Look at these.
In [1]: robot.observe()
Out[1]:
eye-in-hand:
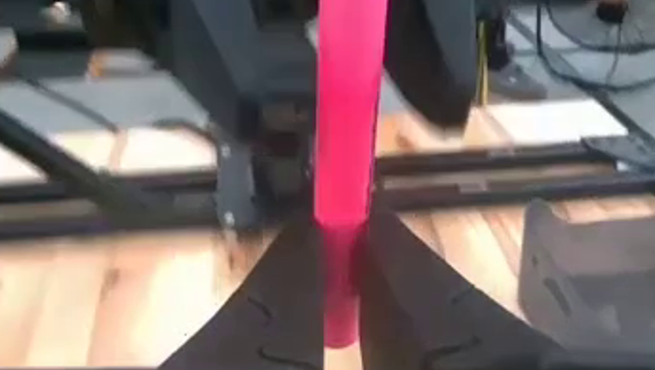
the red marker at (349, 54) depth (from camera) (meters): 0.087
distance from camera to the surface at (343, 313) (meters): 0.099
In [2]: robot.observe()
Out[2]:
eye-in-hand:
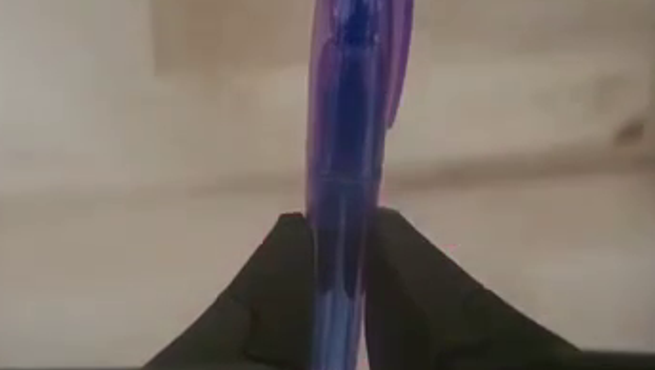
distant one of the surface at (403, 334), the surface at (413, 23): surface at (413, 23)
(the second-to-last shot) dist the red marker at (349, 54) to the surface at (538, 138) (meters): 0.651
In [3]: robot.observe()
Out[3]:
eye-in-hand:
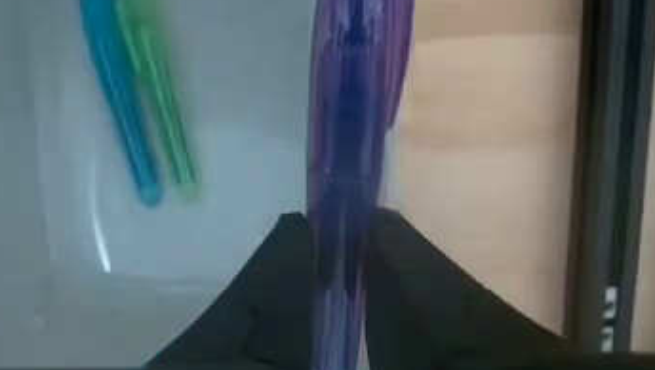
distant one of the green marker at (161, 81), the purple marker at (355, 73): green marker
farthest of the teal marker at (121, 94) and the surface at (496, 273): surface at (496, 273)
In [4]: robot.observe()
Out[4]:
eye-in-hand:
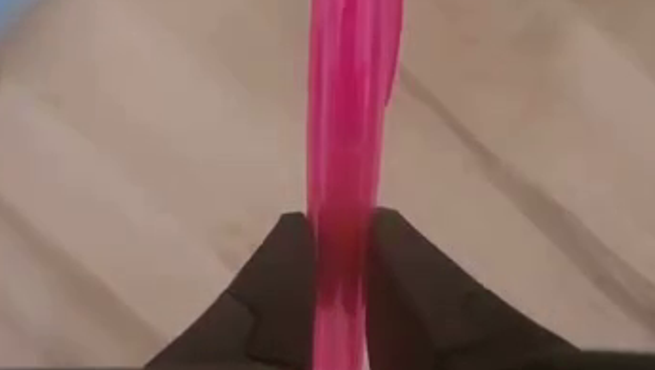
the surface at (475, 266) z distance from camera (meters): 0.211
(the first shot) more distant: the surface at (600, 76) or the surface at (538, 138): surface at (600, 76)
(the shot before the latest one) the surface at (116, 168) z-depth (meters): 0.248
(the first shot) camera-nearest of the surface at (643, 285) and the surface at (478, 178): surface at (643, 285)
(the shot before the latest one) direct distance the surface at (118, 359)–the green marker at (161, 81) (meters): 0.120
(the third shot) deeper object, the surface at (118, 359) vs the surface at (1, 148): surface at (118, 359)
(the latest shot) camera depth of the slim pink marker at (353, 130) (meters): 0.098
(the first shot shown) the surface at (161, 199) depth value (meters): 0.568
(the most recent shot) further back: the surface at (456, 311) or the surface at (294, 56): surface at (294, 56)
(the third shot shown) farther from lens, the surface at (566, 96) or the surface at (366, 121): surface at (566, 96)
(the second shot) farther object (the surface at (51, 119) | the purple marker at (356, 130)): surface at (51, 119)
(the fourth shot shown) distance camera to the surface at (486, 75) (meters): 0.188
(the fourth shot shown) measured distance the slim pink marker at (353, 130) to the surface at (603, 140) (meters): 0.122
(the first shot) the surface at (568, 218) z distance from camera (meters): 0.602
